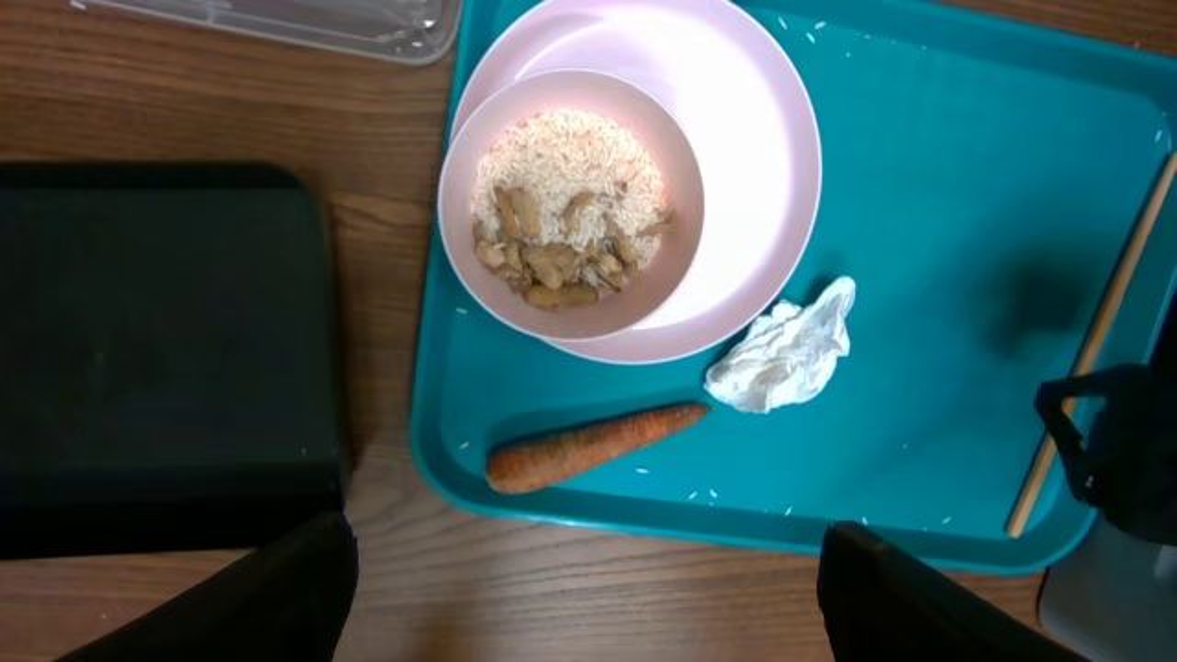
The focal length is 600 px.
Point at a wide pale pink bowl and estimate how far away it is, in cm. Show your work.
Location: (582, 91)
Endpoints: (571, 70), (571, 339)
Apparent size = 339 − 70 = 269 px
Real size ≈ 12.1 cm
Depth = focal length × real size / apparent size = 600 × 12.1 / 269 = 27.0 cm
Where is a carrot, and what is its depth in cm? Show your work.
Location: (528, 466)
Endpoints: (488, 477), (696, 421)
Apparent size = √((696 − 488)² + (477 − 421)²) = 215 px
Real size ≈ 11.8 cm
Depth = focal length × real size / apparent size = 600 × 11.8 / 215 = 32.9 cm
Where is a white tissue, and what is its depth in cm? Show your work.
Location: (775, 370)
Endpoints: (738, 408), (854, 283)
Apparent size = √((854 − 738)² + (408 − 283)²) = 171 px
Real size ≈ 9.1 cm
Depth = focal length × real size / apparent size = 600 × 9.1 / 171 = 31.9 cm
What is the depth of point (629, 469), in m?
0.346
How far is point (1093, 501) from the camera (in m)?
0.263
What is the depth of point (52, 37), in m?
0.280
